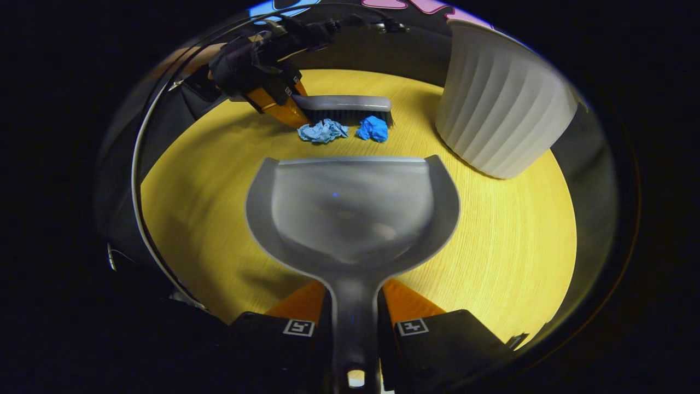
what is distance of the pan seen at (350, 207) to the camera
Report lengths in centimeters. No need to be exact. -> 19 cm
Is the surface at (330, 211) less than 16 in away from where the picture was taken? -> Yes
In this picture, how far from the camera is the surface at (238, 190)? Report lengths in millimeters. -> 237 mm
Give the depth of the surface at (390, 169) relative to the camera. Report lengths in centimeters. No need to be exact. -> 20 cm
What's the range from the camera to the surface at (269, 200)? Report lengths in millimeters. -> 185 mm
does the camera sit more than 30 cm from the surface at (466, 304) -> No
